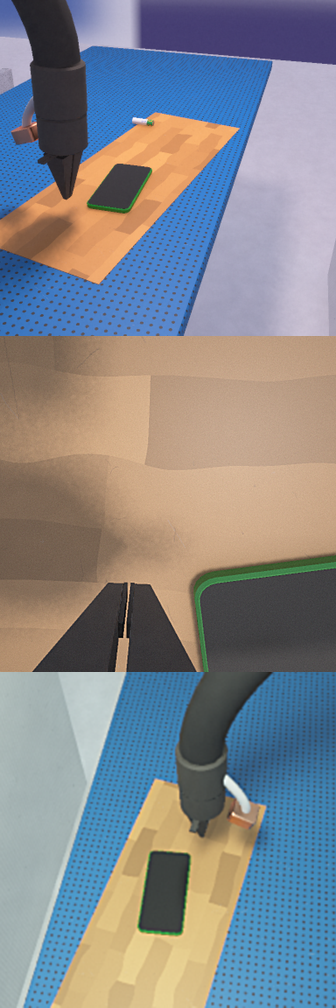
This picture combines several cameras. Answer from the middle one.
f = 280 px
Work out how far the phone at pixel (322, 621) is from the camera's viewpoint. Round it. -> 0.13 m
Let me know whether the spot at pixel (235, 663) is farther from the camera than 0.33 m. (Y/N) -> N
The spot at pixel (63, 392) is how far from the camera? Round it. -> 0.10 m
